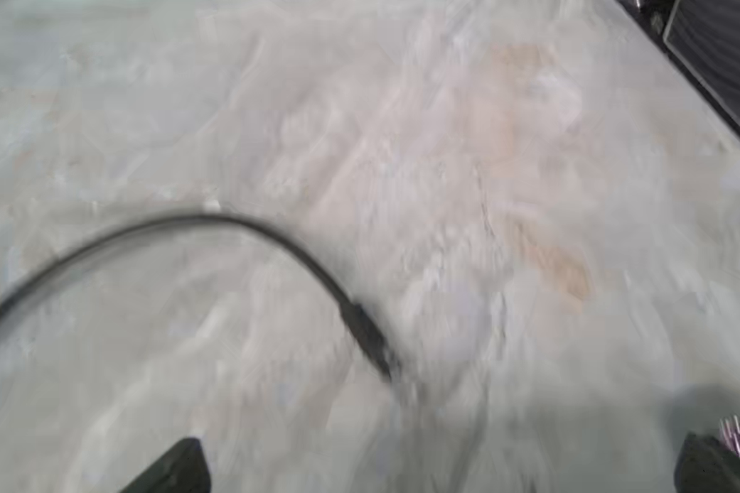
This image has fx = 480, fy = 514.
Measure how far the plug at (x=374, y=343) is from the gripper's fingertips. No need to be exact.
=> 11 cm
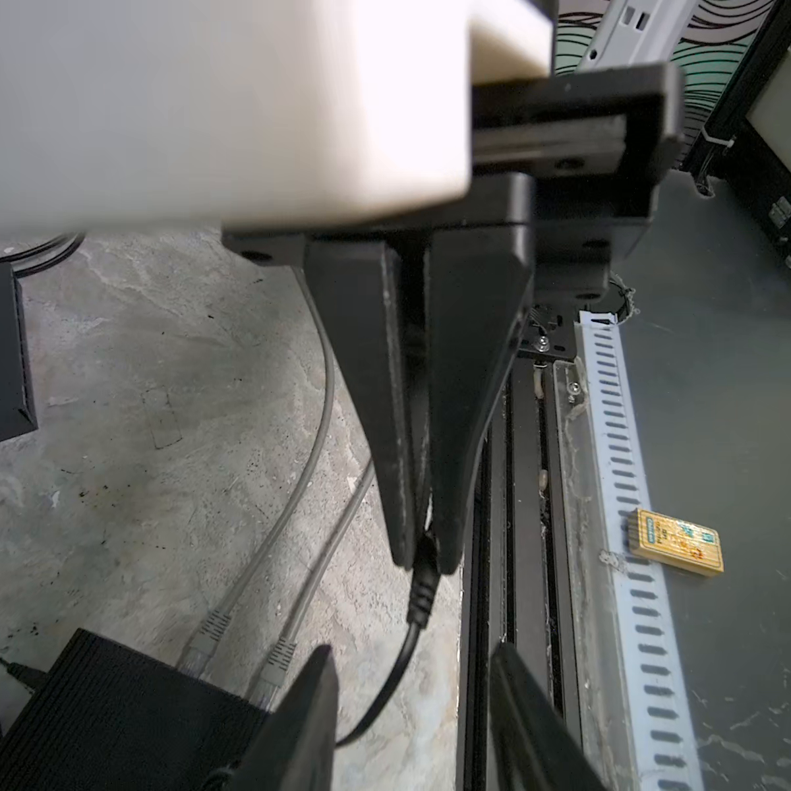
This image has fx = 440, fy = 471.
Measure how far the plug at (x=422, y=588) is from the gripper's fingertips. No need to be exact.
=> 2 cm
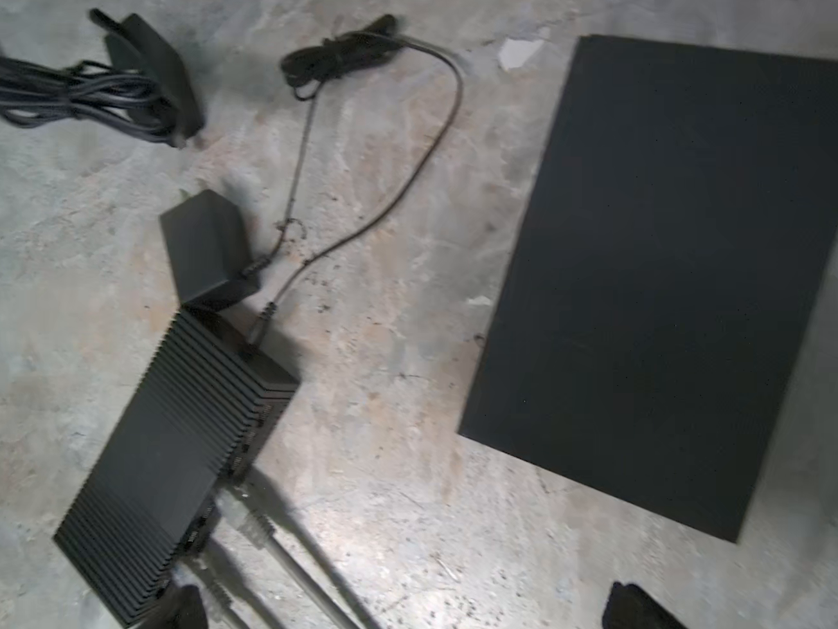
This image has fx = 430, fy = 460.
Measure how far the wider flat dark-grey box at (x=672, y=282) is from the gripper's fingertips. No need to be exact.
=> 14 cm
